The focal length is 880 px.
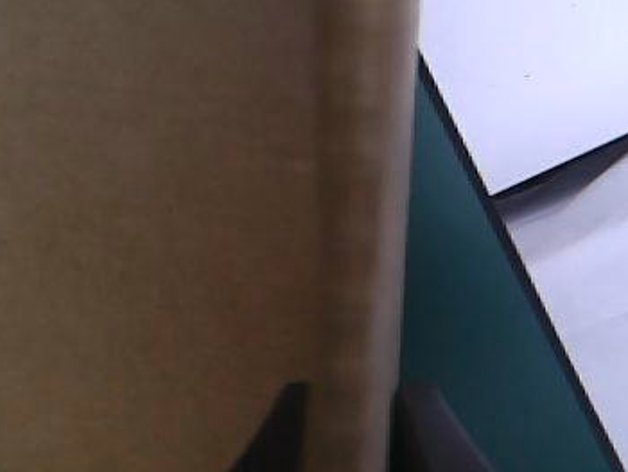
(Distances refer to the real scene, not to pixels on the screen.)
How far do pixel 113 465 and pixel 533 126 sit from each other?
0.127m

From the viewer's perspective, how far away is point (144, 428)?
0.608ft

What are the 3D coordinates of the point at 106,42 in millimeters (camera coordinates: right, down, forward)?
(-37, -35, 161)

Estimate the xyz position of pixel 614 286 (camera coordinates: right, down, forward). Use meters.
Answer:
(0.081, 0.014, 0.238)

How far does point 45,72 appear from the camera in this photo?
0.535 feet

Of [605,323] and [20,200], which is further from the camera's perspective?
[605,323]

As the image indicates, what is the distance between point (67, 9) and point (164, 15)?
1.7cm

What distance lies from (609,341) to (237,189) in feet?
0.408

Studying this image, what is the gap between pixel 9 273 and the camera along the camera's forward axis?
175 mm

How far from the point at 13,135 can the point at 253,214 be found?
4.7 centimetres

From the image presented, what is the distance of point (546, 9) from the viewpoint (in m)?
0.216

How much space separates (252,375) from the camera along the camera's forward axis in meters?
0.177

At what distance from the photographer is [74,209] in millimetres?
170

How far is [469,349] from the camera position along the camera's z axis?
214 mm

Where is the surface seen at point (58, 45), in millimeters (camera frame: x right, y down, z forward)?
(-46, -34, 162)

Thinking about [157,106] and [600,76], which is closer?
[157,106]

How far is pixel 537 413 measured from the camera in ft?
0.705

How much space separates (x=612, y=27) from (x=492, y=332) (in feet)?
0.267

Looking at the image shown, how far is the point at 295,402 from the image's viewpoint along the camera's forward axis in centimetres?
11.1
